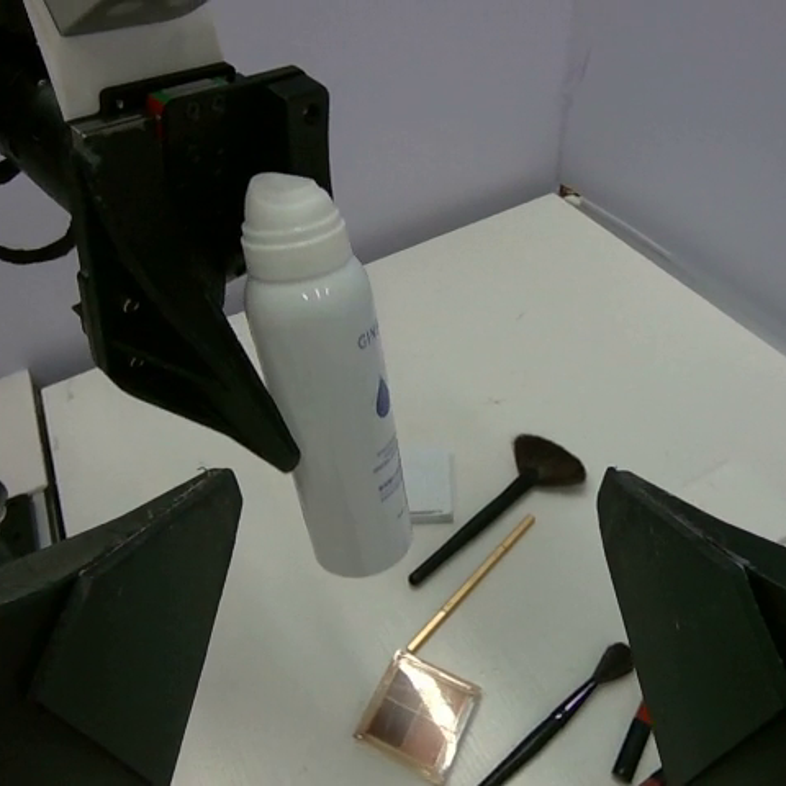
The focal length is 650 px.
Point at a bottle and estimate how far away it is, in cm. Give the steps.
Location: (331, 410)
Opposite edges: (269, 387), (383, 356)
Span in the image = sqrt((383 - 269)^2 + (387 - 356)^2) = 118 px
Actual span: about 4.0 cm
Distance = focal length * actual span / span in the image = 650 * 4.0 / 118 = 22.0 cm
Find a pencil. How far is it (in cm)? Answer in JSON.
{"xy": [470, 583], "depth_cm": 50.8}
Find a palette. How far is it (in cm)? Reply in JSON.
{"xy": [418, 709], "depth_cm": 44.9}
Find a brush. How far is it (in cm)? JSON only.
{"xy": [495, 496], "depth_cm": 56.7}
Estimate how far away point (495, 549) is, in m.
0.529
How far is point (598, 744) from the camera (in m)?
0.426
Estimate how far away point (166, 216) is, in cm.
19.6
